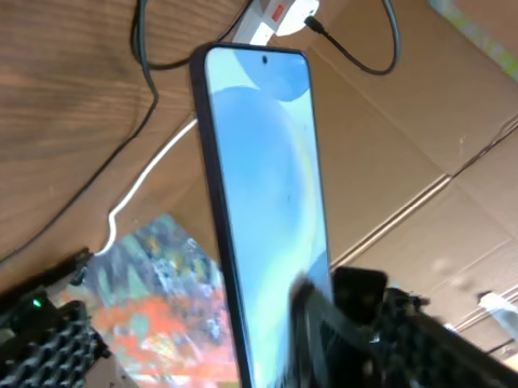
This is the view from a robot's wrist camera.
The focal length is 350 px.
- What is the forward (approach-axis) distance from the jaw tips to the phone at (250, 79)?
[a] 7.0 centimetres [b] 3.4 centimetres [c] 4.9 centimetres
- a
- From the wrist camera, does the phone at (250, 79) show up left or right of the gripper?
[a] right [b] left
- a
